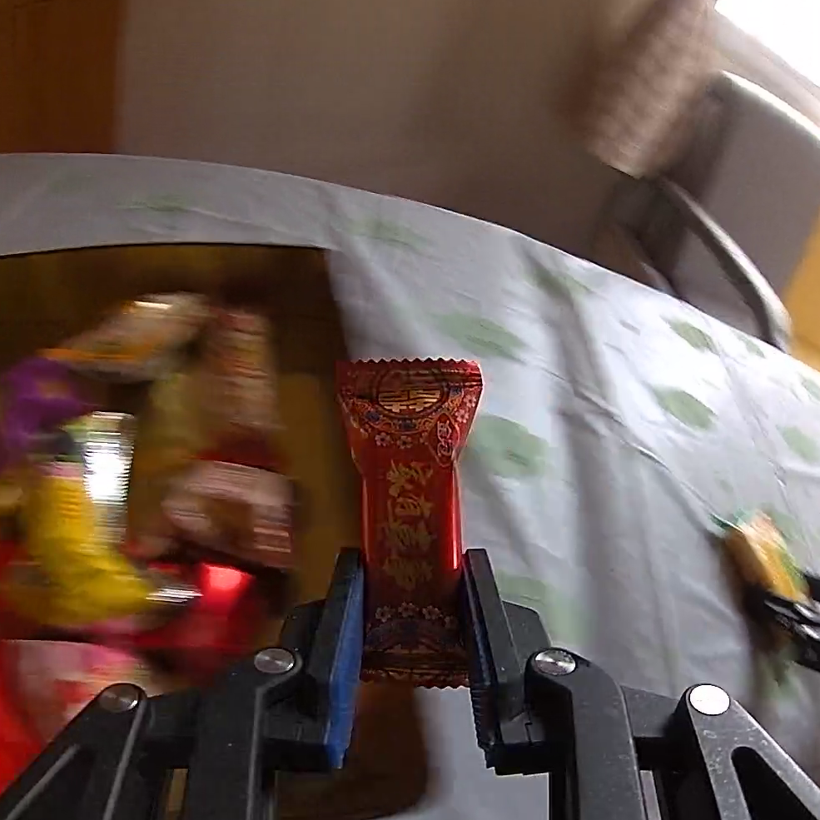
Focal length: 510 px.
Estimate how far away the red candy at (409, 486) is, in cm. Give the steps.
Actual size ~ 7.4 cm
Edge pixels: (409, 360), (409, 683)
Size in pixels = 683 - 360 = 323 px
Depth = focal length * actual size / size in pixels = 510 * 7.4 / 323 = 11.7 cm
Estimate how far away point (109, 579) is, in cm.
14.7
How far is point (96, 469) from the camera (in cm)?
18.5
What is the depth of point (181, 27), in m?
0.897
